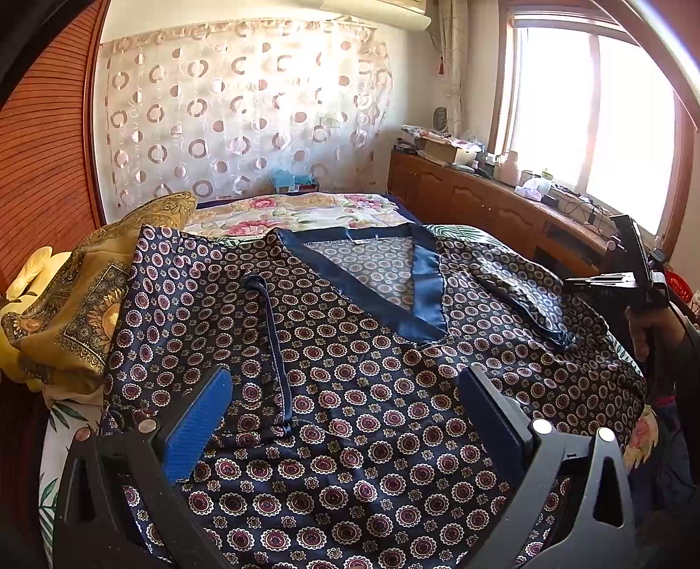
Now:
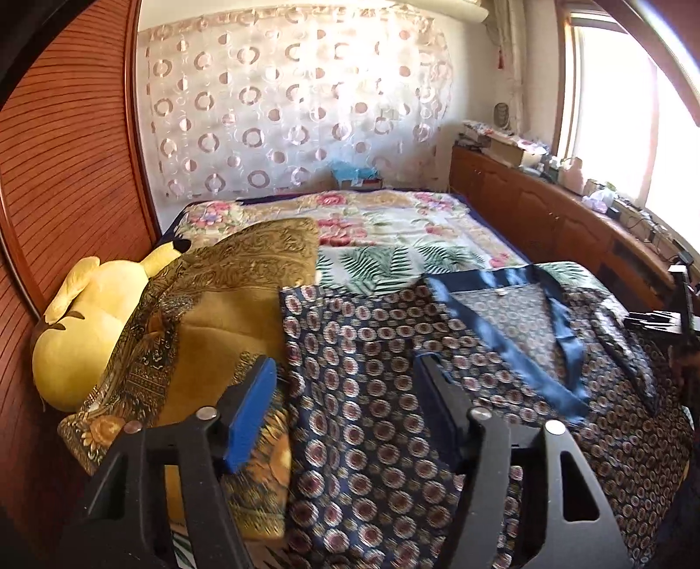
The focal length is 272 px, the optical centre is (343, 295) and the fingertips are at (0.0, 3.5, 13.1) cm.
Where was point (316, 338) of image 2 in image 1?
[163, 258]
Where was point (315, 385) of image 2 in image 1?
[149, 281]
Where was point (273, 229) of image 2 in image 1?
[160, 200]
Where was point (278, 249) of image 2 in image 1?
[157, 209]
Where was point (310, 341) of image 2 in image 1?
[157, 258]
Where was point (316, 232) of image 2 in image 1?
[191, 202]
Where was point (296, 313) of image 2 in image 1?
[149, 238]
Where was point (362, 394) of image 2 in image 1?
[195, 304]
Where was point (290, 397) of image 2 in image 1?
[127, 281]
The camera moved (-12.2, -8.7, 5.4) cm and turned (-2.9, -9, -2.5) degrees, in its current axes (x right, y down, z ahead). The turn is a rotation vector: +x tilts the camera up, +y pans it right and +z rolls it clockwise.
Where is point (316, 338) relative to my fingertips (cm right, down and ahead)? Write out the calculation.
Match in image 1: (163, 258)
Lens distortion: too large to triangulate
Depth by eye ~ 19.7 cm
Right of the camera = (x - centre x) * depth / focal length = (316 - 343) * 19.7 / 272 = -2.0 cm
Down from the camera = (y - centre y) * depth / focal length = (338 - 295) * 19.7 / 272 = 3.1 cm
Offset = (right, down, depth) - fingertips = (-2.0, 3.1, 19.7) - (0.0, 3.5, 13.1) = (-2.0, -0.4, 6.6) cm
Would closing now pinch that exact spot? no
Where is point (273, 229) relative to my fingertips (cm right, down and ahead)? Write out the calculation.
Match in image 1: (160, 200)
Lens distortion: too large to triangulate
Depth by eye ~ 26.0 cm
Right of the camera ~ -7.0 cm
Down from the camera ~ -6.6 cm
Offset = (right, down, depth) - fingertips = (-7.0, -6.6, 26.0) - (0.0, 3.5, 13.1) = (-7.0, -10.1, 12.9) cm
Would closing now pinch that exact spot? no
